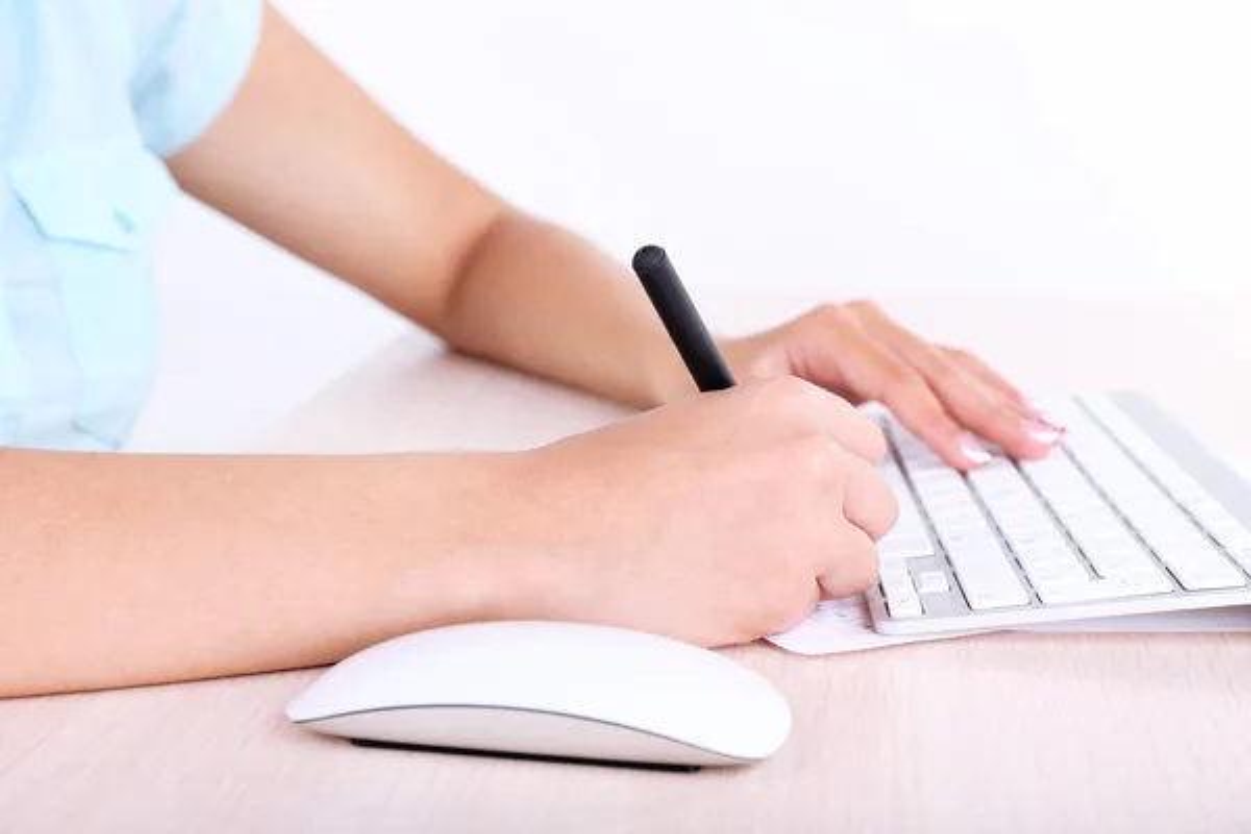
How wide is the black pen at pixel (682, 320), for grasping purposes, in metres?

0.009 m.

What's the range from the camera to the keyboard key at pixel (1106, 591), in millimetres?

562 mm.

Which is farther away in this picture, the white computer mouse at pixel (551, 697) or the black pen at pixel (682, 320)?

The black pen.

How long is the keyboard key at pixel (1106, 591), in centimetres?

3.2 cm.

